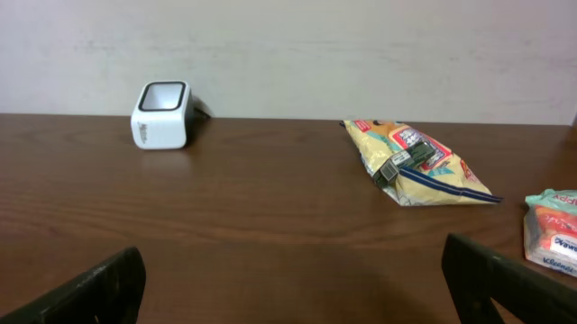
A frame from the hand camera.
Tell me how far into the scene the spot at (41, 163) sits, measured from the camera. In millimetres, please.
468mm
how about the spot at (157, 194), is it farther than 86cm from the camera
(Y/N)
N
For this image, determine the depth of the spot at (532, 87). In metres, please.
0.554m
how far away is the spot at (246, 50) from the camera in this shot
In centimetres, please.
54.4cm
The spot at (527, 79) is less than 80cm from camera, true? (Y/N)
Y
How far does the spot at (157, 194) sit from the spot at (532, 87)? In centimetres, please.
69.2cm
